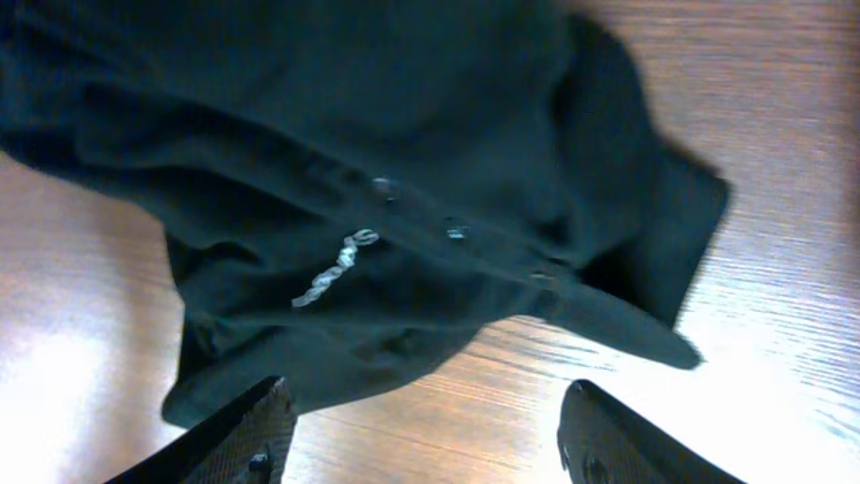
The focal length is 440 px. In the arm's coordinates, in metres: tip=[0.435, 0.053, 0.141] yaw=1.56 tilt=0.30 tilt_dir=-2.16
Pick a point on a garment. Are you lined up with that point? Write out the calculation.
Garment: pixel (425, 123)
Going straight down, the gripper lands at: (493, 242)
Error right in the image ≈ -0.037 m
Error up in the image ≈ 0.058 m
Image right, in the arm's axes = (cos(yaw), sin(yaw)) = (cos(1.56), sin(1.56)) = (0.011, 1.000)
Image up, in the arm's axes = (-sin(yaw), cos(yaw)) = (-1.000, 0.011)
Move = error right × image right + error up × image up = -0.037 × (0.011, 1.000) + 0.058 × (-1.000, 0.011) = (-0.058, -0.036) m
New position = tip + move = (0.435, 0.053) + (-0.058, -0.036) = (0.377, 0.017) m
Length of the move = √((-0.058)² + (-0.036)²) = 0.068 m
Lined up (within 0.02 m)? 0.068 ≥ 0.02, so no
